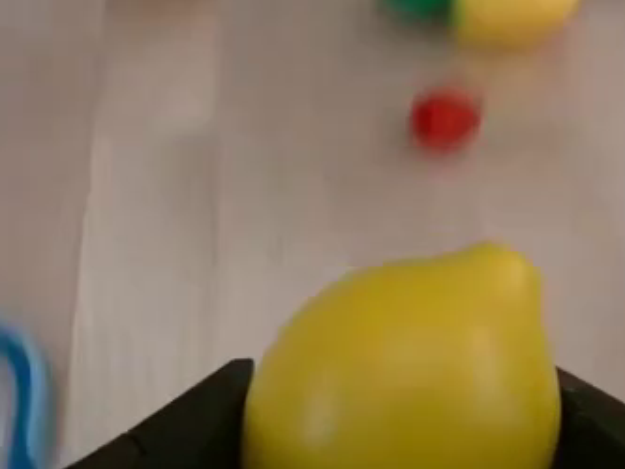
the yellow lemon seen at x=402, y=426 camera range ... 2.8 inches
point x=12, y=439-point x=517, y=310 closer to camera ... point x=517, y=310
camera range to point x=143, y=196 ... 8.6 inches
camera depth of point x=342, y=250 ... 8.2 inches
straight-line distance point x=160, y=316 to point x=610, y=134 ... 7.1 inches
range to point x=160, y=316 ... 7.8 inches
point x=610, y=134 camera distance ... 9.1 inches
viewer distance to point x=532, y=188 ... 8.7 inches
